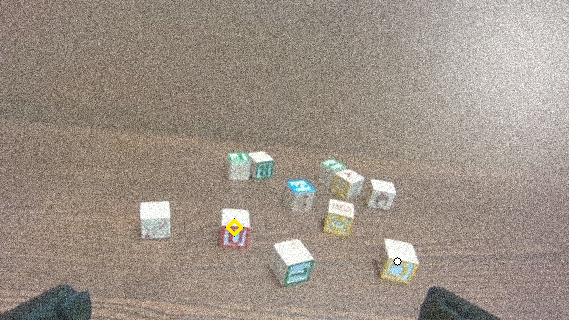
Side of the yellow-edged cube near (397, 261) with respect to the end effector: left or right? right
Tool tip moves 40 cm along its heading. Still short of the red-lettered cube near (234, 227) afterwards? no
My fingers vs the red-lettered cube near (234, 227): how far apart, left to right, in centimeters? left by 0.9 cm
